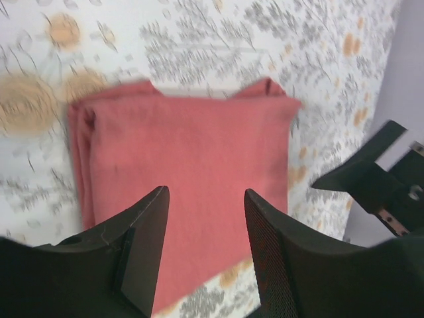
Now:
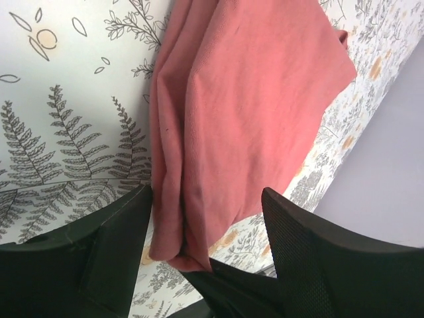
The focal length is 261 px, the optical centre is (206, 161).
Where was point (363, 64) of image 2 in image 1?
[326, 56]
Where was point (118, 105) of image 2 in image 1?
hidden
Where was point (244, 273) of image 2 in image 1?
moved
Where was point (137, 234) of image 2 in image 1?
on the gripper
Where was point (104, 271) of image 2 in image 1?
on the gripper
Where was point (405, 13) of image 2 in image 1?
out of view
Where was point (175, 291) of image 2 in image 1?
out of view
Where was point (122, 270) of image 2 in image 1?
on the gripper
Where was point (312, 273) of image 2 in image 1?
on the gripper
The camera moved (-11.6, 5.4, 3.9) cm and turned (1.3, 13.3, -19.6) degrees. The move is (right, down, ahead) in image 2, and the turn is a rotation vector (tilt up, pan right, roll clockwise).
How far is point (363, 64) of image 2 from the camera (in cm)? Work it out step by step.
In image 1: (326, 56)
Lens distortion: small
Without the rotation = (326, 56) rotated by (-1.3, -13.3, 19.6) degrees = (283, 104)
Parallax in x = 283 - 363 = -80 px
Pixels from centre = 283 - 206 = 77 px
Depth = (focal length · move right - pixels from centre · move ahead) / parallax = (261 · (-11.6) - 77 · 3.9) / (-80) = (-3027.6 - 300.3) / (-80) = -3327.9 / (-80) = 41.6 cm
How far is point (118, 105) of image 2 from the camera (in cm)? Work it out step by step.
In image 1: hidden, so can't triangulate
Depth ≈ 13.9 cm
